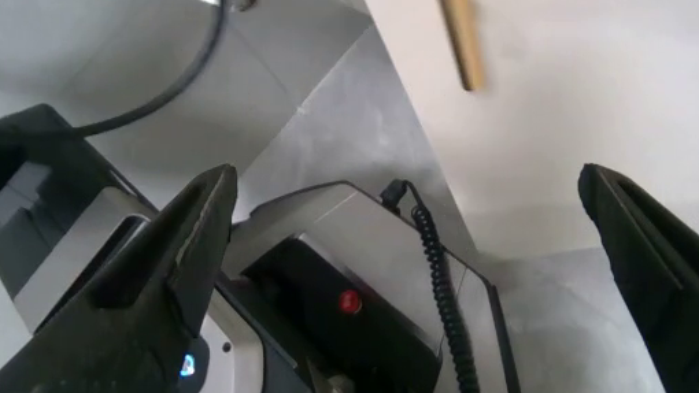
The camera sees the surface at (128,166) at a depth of 0.80 metres.
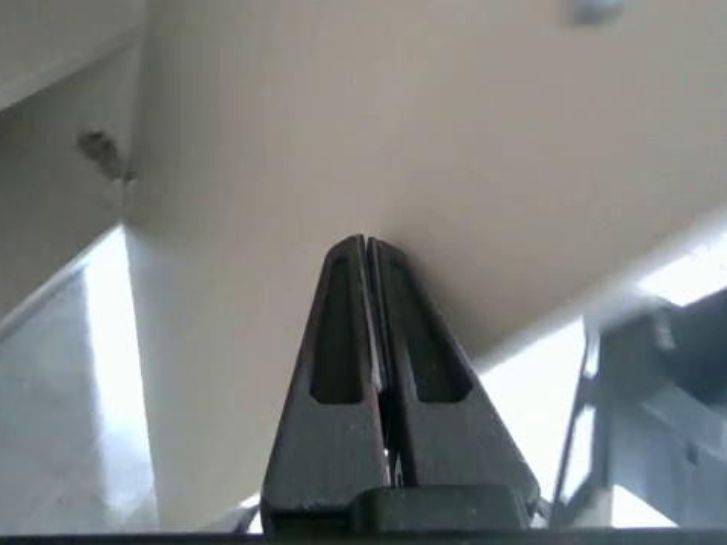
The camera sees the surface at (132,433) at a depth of 0.60 metres.
